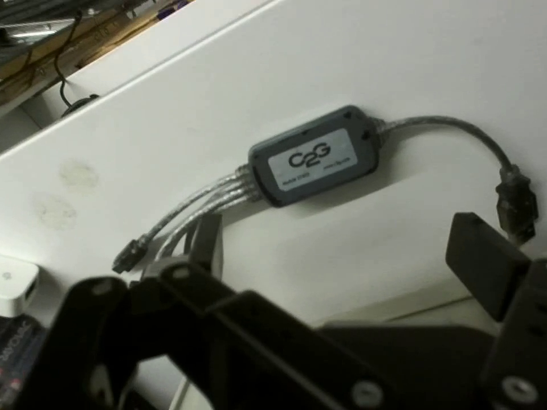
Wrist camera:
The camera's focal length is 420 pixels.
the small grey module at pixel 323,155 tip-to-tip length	4 cm
